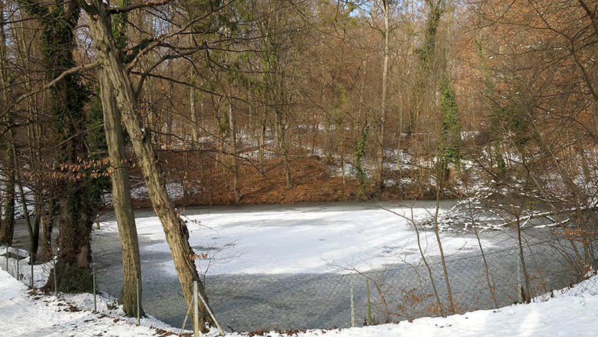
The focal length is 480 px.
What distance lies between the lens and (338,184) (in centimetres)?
3515

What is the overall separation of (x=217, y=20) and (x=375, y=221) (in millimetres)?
13516

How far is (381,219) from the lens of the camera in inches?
857

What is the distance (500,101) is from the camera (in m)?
14.2

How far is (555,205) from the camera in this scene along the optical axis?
964 centimetres

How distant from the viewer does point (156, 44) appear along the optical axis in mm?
8720

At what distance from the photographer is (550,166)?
10.8 metres

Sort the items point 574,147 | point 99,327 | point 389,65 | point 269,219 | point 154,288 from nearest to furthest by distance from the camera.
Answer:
1. point 99,327
2. point 574,147
3. point 154,288
4. point 269,219
5. point 389,65

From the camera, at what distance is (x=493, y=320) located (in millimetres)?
6236

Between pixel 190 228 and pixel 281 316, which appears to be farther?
pixel 190 228

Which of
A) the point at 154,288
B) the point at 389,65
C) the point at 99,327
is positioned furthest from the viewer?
the point at 389,65

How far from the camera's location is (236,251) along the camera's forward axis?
1602 cm

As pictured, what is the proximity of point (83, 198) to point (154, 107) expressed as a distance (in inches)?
172

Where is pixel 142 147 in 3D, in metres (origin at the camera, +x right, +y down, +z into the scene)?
(-2.66, -0.35, 8.12)

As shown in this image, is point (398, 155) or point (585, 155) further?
point (398, 155)

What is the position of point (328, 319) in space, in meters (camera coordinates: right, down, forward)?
(0.57, 2.93, 9.36)

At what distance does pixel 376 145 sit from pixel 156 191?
28.3 meters

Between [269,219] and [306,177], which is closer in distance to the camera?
[269,219]

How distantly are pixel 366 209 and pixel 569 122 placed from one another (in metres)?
17.6

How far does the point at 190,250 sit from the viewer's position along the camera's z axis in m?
8.27

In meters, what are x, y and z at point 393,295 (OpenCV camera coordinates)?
(2.04, 2.73, 10.36)

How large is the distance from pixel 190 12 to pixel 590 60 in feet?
26.7

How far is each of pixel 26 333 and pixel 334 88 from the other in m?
25.7
